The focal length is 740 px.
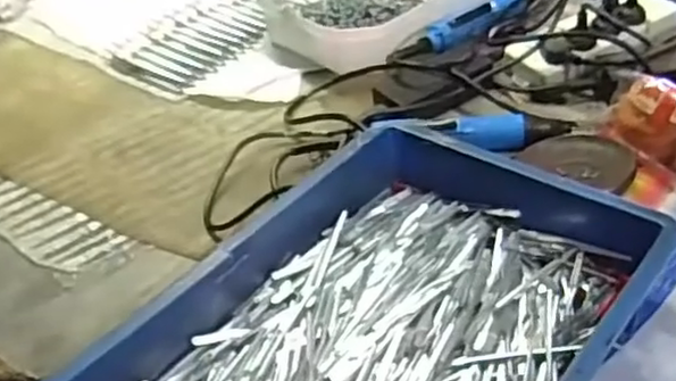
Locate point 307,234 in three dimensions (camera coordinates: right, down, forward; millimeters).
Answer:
(-23, 39, 638)

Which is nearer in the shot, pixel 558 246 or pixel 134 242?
pixel 558 246

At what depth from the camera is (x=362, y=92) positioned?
855mm

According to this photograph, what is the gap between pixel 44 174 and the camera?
830 millimetres

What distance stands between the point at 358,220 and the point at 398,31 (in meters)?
0.314

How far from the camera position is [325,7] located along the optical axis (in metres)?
0.938

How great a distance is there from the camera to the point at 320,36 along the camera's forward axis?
90.7 centimetres

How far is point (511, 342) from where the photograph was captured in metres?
0.528

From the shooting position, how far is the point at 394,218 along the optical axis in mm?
654

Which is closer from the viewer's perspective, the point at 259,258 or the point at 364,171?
the point at 259,258

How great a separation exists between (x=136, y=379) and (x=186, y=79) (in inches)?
19.25

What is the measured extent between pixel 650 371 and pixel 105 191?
550 millimetres

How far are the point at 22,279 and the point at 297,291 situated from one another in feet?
0.871

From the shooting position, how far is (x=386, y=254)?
0.617 meters

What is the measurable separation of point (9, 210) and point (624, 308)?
59.8 cm

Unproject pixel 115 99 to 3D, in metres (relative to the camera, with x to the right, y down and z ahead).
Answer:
(-0.248, -0.099, 0.928)

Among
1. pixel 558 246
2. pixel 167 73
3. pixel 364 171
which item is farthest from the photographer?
pixel 167 73

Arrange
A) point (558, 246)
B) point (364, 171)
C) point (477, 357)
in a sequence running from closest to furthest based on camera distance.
point (477, 357), point (558, 246), point (364, 171)

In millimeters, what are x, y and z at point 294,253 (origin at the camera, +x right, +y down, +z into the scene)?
(-33, 53, 631)

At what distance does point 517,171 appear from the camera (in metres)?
0.627

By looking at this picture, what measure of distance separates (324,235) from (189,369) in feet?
0.534

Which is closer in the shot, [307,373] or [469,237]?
[307,373]

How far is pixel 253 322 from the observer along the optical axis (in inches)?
23.05
